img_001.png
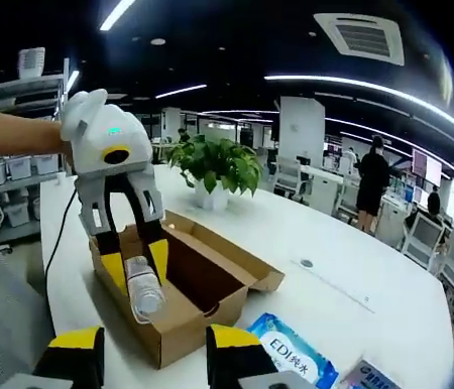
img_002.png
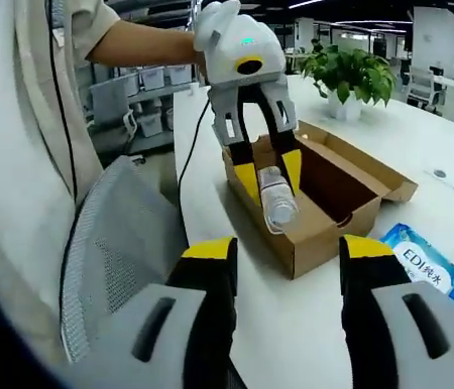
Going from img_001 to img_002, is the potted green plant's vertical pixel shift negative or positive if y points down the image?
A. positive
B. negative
B
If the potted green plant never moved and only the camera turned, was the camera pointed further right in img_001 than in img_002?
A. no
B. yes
B
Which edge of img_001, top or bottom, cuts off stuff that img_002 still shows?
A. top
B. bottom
B
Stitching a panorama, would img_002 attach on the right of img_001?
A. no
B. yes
A
